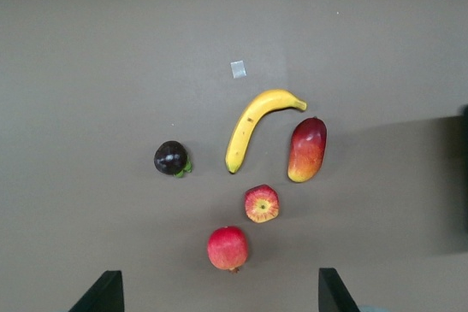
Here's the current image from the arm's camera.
(1) Sweeping upward from the bottom border of the picture, would the banana be reached before the pomegranate? Return JSON.
Solution: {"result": "no"}
(2) Suppose the wrist-camera picture is spun 180 degrees. Of the banana or the pomegranate, which ends up closer to the image's top? Return JSON.
Solution: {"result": "the pomegranate"}
